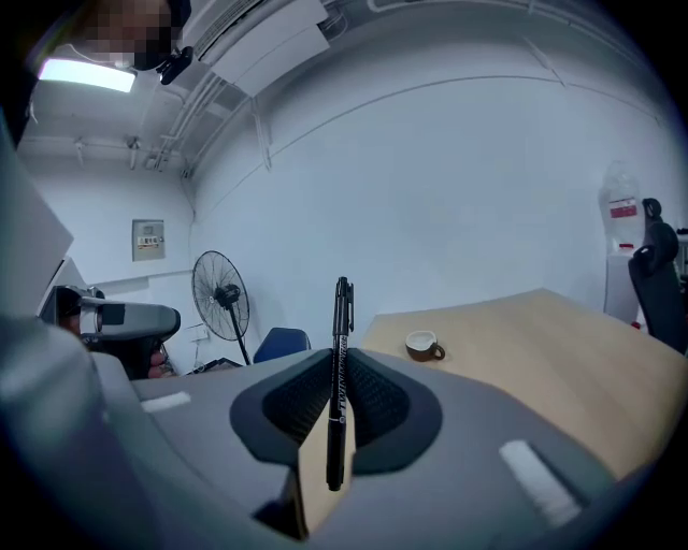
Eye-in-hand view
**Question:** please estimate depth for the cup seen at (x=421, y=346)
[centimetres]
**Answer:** approx. 43.9 centimeters

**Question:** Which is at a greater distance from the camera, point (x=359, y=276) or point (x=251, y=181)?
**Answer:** point (x=251, y=181)

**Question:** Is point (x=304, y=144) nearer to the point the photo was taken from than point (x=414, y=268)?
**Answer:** no

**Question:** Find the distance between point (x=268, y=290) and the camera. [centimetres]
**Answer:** approx. 133.7 centimeters

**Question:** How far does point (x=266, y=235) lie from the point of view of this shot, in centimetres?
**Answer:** approx. 129.0 centimeters

